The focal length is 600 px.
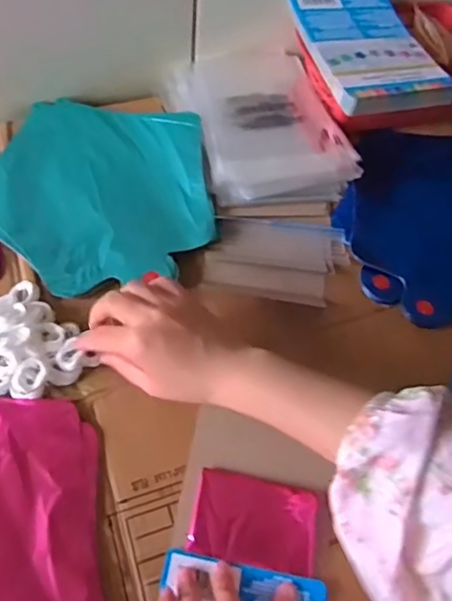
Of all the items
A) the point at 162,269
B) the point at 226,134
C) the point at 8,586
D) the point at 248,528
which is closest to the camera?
the point at 8,586

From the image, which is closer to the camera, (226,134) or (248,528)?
(248,528)

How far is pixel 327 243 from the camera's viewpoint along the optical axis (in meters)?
0.59

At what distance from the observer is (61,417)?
19.06 inches

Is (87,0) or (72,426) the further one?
(87,0)

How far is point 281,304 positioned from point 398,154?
0.795ft

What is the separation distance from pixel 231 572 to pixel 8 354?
23.7 cm

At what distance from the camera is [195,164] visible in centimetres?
60.4

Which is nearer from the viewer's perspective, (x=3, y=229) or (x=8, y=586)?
(x=8, y=586)

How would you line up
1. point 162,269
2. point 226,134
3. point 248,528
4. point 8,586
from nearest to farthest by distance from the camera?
point 8,586
point 248,528
point 162,269
point 226,134

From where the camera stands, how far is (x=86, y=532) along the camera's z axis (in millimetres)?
447

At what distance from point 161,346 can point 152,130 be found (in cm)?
30.1

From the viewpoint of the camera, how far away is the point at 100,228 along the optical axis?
0.56 m

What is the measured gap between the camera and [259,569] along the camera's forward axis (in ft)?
1.50

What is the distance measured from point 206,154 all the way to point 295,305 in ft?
0.61

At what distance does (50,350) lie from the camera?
19.82 inches

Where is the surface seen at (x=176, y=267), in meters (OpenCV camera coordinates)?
(-0.047, -0.032, 0.551)

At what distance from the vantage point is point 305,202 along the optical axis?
1.989 feet

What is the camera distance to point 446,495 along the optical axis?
1.186ft

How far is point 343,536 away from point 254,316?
20.0 centimetres

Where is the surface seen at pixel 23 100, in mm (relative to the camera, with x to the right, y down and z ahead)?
(-231, -229, 655)

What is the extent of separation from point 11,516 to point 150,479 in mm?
103

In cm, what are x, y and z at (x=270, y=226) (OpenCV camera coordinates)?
(4.4, -7.5, 59.2)
